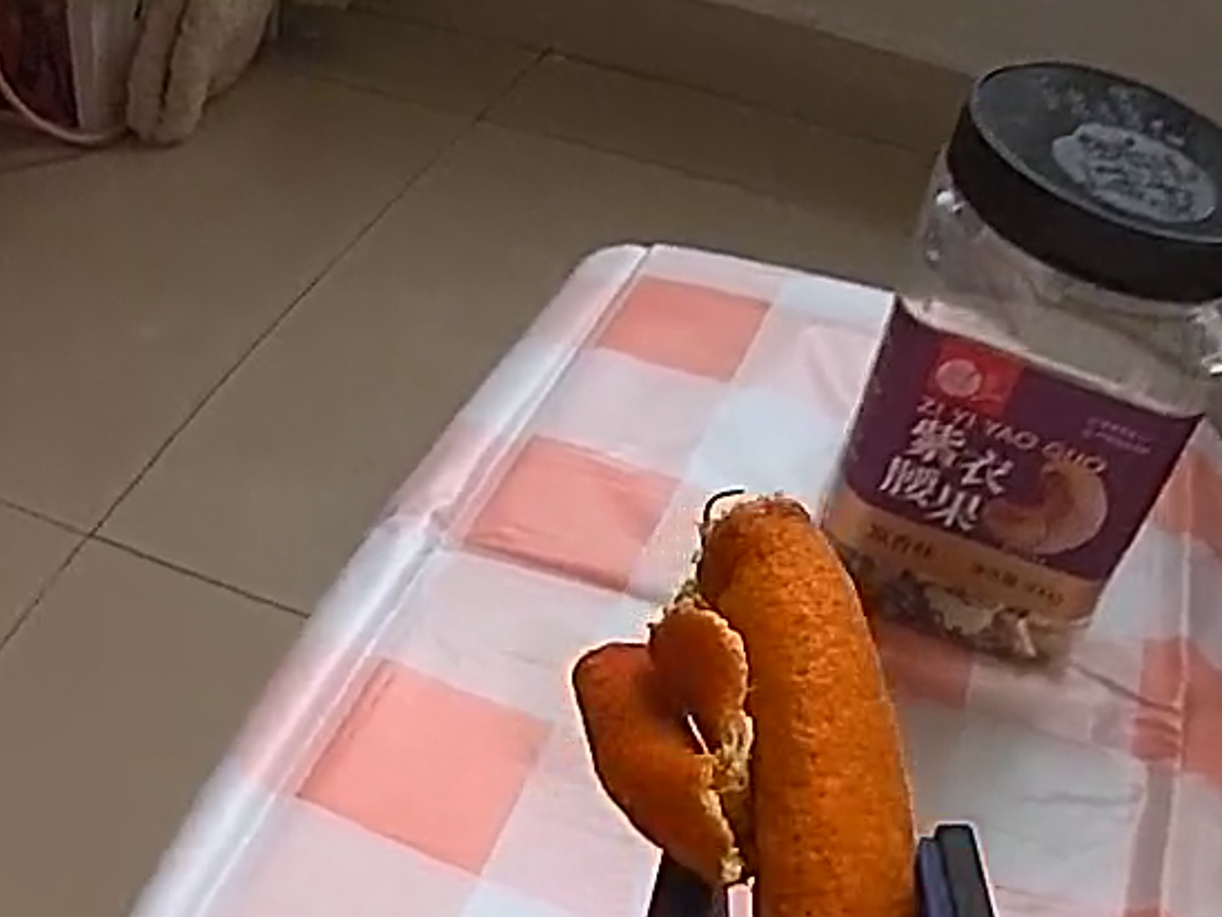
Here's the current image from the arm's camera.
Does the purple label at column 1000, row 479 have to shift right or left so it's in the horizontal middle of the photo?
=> left
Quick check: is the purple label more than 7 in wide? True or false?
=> false
